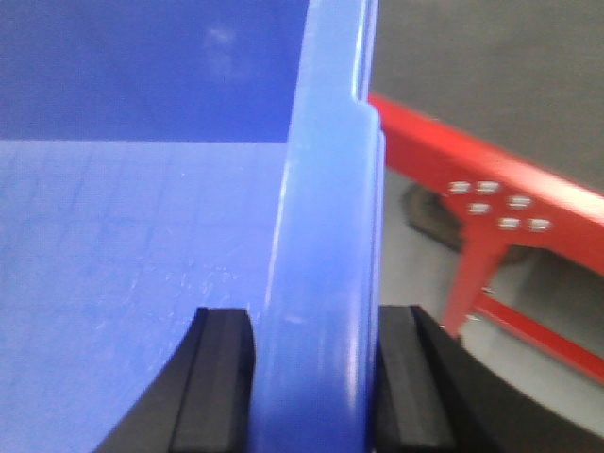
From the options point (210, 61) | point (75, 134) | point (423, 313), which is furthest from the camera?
point (75, 134)

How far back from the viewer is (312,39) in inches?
4.50

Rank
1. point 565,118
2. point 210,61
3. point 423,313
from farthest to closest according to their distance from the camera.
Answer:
1. point 565,118
2. point 210,61
3. point 423,313

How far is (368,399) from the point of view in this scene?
0.086 metres

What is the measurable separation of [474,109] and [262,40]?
1.456 feet

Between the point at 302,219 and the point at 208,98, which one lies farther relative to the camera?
the point at 208,98

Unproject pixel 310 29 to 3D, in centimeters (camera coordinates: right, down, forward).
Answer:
(0.2, -4.6, 12.0)

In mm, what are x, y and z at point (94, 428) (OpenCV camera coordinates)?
(-122, 129, 277)

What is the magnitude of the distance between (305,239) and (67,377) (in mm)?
228

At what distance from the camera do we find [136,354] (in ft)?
0.872

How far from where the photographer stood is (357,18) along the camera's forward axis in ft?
0.409

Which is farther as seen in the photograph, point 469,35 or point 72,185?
point 469,35

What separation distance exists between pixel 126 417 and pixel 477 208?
21.59 inches

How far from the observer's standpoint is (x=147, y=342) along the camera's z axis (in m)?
0.257

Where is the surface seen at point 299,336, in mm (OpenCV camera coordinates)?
(0, 24, 90)

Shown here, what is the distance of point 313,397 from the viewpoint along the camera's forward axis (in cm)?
8.4

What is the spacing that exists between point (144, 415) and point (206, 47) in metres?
0.200

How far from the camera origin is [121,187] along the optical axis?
0.946 feet

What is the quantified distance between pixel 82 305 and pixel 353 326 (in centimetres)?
22.9

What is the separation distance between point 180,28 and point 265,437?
211 millimetres

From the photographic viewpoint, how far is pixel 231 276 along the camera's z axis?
0.283 meters

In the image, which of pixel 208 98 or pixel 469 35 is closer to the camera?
pixel 208 98

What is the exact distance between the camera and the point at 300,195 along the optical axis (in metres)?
0.106
